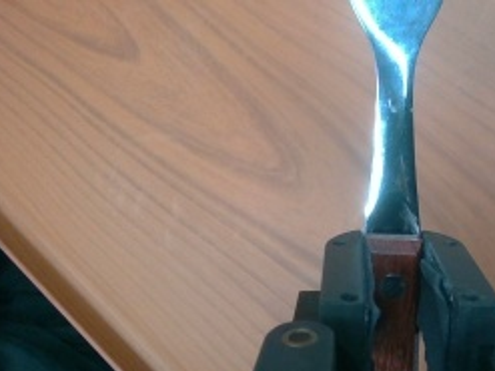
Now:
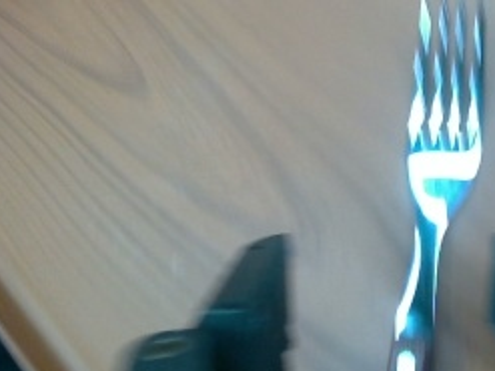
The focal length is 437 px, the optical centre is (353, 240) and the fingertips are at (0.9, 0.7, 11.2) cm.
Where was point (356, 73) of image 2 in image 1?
[321, 24]
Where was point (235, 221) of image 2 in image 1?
[226, 163]
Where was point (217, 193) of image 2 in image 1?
[208, 140]
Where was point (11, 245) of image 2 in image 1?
[29, 203]
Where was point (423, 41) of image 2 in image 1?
out of view
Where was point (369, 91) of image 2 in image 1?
[333, 39]
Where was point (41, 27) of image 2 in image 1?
[35, 3]
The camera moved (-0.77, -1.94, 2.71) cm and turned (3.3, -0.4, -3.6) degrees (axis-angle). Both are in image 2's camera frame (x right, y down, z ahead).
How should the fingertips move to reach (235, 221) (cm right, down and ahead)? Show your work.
Same point in image 1: (226, 163)
Lens distortion: small
Without the rotation = (226, 163) rotated by (-3.3, 0.4, 3.6) degrees = (235, 181)
Parallax in y = 181 - 221 = -40 px
Pixels from centre = 181 - 240 = -59 px
Depth = (focal length · move down - pixels from centre · move ahead) / parallax = (437 · (-1.94) - (-59) · 2.71) / (-40) = (-847.78 - (-159.89)) / (-40) = -687.89 / (-40) = 17.2 cm
Right of the camera = (x - centre x) · depth / focal length = (235 - 353) · 17.2 / 437 = -4.6 cm
Down from the camera = (y - centre y) · depth / focal length = (221 - 240) · 17.2 / 437 = -0.7 cm
From the fingertips = (right, down, depth) - fingertips = (-4.6, -0.7, 17.2) - (0.9, 0.7, 11.2) = (-5.5, -1.4, 6.0) cm
Between the fingers? no
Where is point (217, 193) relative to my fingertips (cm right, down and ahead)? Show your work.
Same point in image 1: (208, 140)
Lens distortion: small
Without the rotation = (208, 140) rotated by (-3.3, 0.4, 3.6) degrees = (219, 158)
Parallax in y = 158 - 193 = -35 px
Pixels from centre = 158 - 240 = -82 px
Depth = (focal length · move down - pixels from centre · move ahead) / parallax = (437 · (-1.94) - (-82) · 2.71) / (-35) = (-847.78 - (-222.22)) / (-35) = -625.56 / (-35) = 17.9 cm
Right of the camera = (x - centre x) · depth / focal length = (217 - 353) · 17.9 / 437 = -5.6 cm
Down from the camera = (y - centre y) · depth / focal length = (193 - 240) · 17.9 / 437 = -1.9 cm
From the fingertips = (right, down, depth) - fingertips = (-5.6, -1.9, 17.9) - (0.9, 0.7, 11.2) = (-6.5, -2.6, 6.7) cm
Between the fingers? no
